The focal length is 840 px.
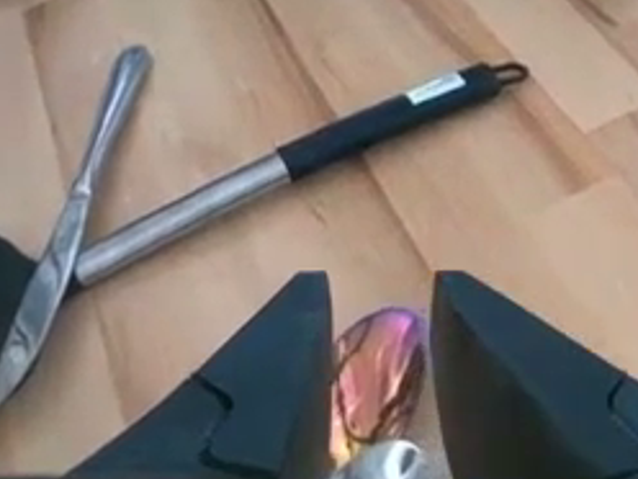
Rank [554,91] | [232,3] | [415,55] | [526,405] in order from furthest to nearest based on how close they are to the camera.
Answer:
1. [232,3]
2. [415,55]
3. [554,91]
4. [526,405]

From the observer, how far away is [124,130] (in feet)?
1.43

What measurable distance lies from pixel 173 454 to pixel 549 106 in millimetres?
356

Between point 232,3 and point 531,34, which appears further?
point 232,3

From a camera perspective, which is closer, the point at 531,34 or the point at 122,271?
the point at 122,271

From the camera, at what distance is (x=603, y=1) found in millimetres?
421

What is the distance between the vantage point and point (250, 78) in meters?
0.44

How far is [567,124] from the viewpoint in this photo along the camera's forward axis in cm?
38.1

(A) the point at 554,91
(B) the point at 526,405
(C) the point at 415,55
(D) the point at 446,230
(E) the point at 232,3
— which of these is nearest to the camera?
(B) the point at 526,405

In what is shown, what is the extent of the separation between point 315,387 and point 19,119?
412mm

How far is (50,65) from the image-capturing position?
0.48 metres

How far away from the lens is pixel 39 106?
18.04 inches

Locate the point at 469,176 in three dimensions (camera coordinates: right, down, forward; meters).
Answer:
(0.067, -0.029, 0.375)

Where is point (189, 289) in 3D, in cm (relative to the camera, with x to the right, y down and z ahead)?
(-5.7, 2.1, 37.0)

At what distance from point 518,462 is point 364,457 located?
0.709 feet

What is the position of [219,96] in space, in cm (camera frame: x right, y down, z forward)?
(-5.2, -7.6, 43.6)

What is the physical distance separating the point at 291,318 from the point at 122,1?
45.3cm

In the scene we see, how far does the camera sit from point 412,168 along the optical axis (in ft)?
1.26

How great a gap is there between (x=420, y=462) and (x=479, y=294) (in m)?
0.20

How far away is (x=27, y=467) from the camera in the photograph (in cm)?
33.8

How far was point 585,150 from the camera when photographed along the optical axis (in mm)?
372

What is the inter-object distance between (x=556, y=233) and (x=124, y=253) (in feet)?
0.62
